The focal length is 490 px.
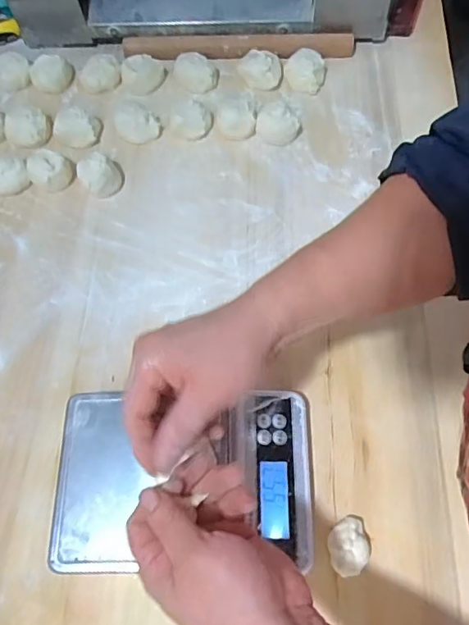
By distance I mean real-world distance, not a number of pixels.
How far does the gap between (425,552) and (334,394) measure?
0.152 m

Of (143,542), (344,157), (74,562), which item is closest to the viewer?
(143,542)

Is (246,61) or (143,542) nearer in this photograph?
(143,542)

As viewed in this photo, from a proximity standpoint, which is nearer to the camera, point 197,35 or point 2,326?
point 2,326

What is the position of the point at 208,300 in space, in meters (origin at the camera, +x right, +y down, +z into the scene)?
(-0.028, -0.013, 0.532)

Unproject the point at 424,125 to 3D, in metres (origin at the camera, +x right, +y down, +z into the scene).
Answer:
(0.233, -0.230, 0.606)

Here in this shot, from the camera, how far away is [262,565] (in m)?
0.278

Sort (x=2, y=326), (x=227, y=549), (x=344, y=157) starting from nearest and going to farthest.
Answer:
(x=227, y=549) < (x=2, y=326) < (x=344, y=157)

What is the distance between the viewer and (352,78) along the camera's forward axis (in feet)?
2.101

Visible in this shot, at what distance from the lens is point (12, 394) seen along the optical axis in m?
0.493

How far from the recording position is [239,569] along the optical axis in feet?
0.873

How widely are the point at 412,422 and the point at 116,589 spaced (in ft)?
0.988

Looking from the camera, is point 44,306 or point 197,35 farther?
point 197,35

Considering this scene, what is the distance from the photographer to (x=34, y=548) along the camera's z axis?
0.441 metres

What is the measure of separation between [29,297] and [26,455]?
0.167 meters

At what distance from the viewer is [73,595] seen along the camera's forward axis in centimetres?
42.6

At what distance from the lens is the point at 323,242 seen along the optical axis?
1.066ft

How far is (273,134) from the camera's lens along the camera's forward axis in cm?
59.9

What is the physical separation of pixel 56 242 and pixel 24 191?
8.4 centimetres

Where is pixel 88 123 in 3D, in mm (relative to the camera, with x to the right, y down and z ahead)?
(-177, -230, 600)

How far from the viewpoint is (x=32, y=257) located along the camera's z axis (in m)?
0.554

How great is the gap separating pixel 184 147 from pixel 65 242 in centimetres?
18.9

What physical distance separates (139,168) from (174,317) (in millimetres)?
203
